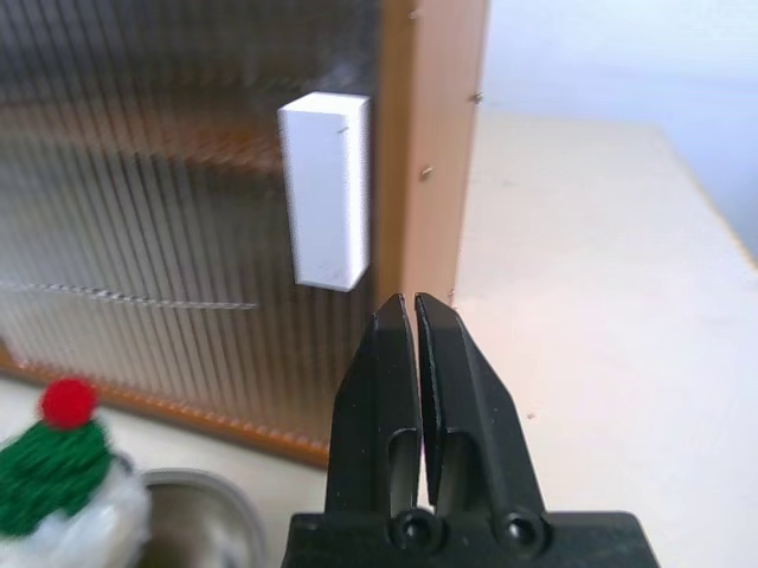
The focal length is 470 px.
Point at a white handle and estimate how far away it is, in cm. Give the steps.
Pixel: (326, 189)
Edge pixels: (324, 92), (324, 288)
Apparent size = 288 − 92 = 196 px
Physical size ≈ 6.0 cm
Distance from the camera = focal length × physical size ÷ apparent size = 470 × 6.0 ÷ 196 = 14.4 cm
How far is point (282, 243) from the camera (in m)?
0.173
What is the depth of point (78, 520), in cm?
15.3
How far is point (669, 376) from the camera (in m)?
0.293
